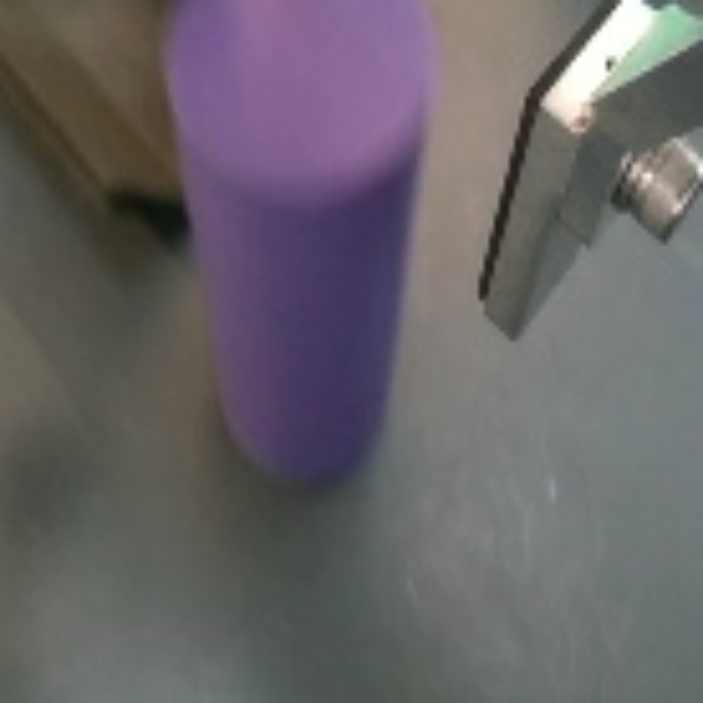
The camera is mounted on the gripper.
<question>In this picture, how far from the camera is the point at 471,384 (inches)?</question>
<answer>Around 9.1 inches</answer>
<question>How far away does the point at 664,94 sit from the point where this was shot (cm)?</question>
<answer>Around 9.9 centimeters</answer>
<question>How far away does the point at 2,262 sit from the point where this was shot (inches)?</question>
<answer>Around 9.4 inches</answer>
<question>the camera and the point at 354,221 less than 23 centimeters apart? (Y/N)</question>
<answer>Y</answer>
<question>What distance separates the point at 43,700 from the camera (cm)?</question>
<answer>Around 19.7 centimeters</answer>
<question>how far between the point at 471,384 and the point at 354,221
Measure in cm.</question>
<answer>Around 9.9 centimeters</answer>
